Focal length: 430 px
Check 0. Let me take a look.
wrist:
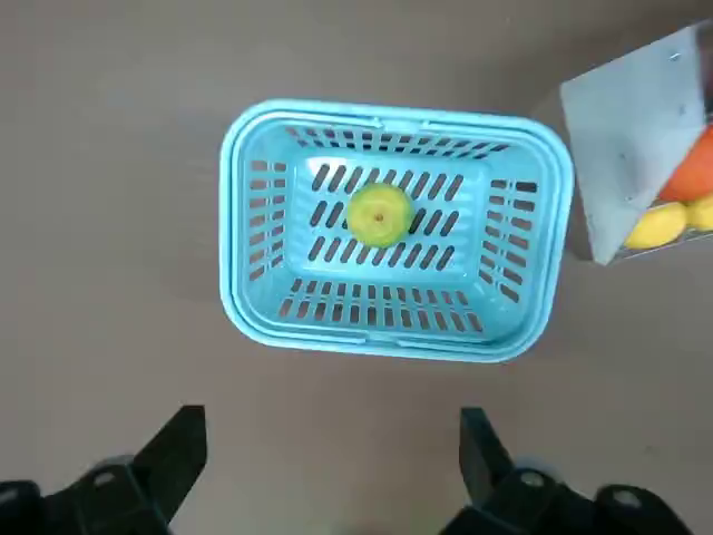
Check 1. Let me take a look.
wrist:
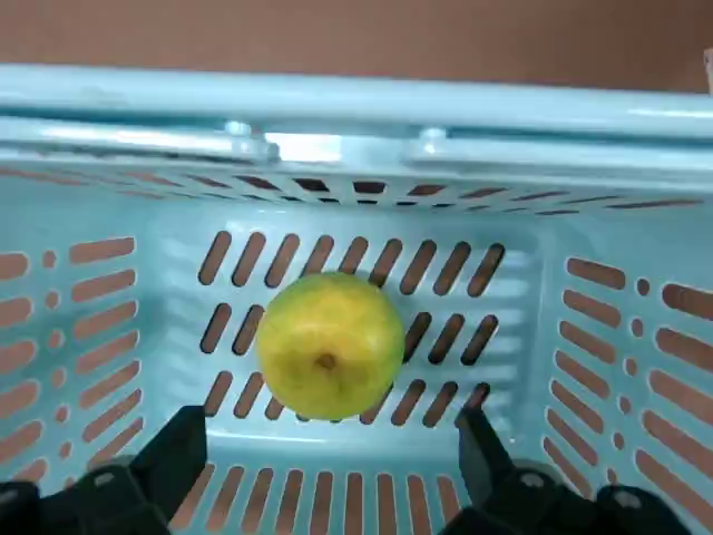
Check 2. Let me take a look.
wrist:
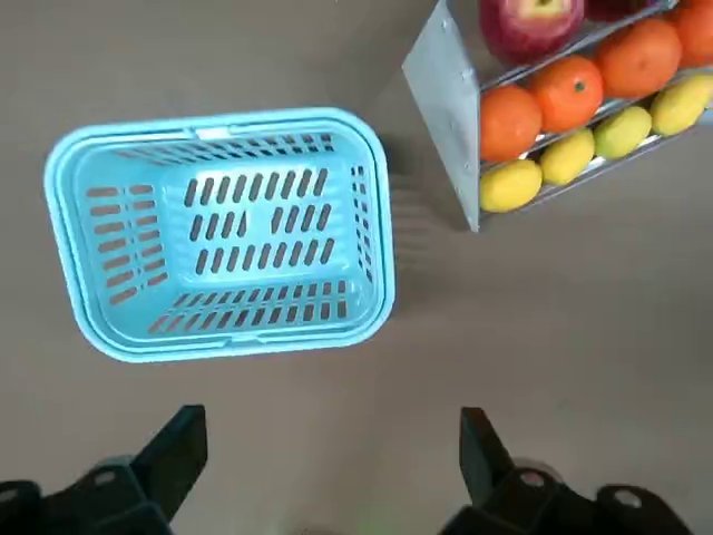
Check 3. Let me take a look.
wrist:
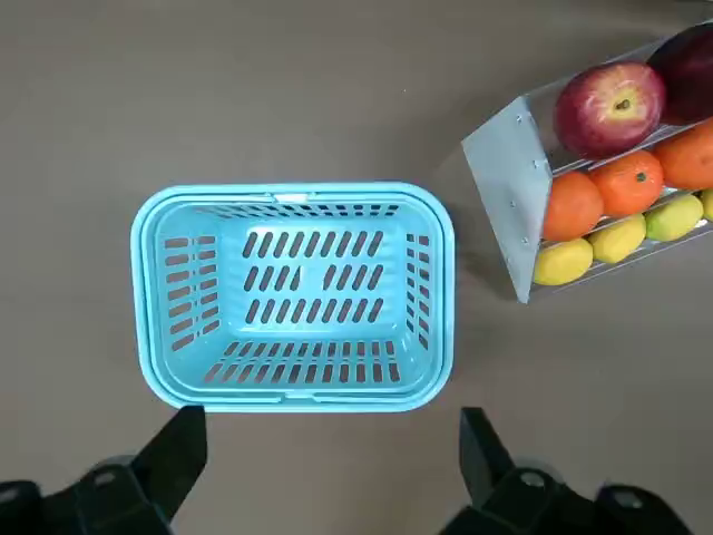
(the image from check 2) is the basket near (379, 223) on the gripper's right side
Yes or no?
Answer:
Yes
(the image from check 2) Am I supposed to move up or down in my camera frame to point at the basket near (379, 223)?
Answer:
Up
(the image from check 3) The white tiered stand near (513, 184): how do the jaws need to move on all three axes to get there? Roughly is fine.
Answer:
Right by 0.17 m, up by 0.11 m, forward by 0.32 m
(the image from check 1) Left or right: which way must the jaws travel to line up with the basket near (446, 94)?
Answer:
Right
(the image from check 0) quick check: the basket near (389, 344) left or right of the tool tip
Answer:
Right
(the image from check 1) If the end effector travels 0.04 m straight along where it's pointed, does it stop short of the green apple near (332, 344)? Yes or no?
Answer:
Yes
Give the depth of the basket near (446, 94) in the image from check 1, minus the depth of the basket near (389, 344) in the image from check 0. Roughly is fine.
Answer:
-0.34 m
